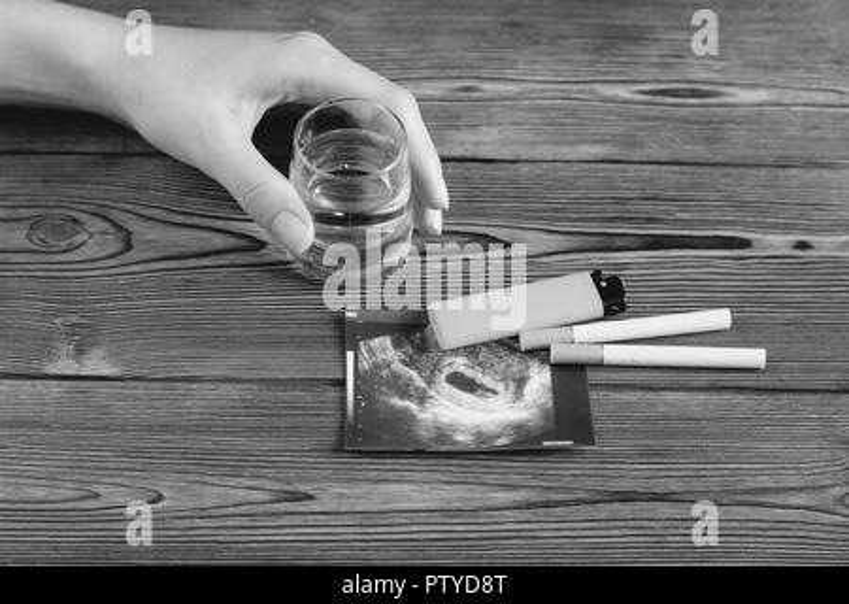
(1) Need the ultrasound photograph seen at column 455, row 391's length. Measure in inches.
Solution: Approximately 3.8 inches.
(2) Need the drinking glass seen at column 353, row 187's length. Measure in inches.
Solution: Approximately 2.8 inches.
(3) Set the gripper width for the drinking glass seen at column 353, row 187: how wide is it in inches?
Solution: Approximately 1.8 inches.
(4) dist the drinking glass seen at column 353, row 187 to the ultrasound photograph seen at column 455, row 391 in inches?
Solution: Approximately 3.6 inches.
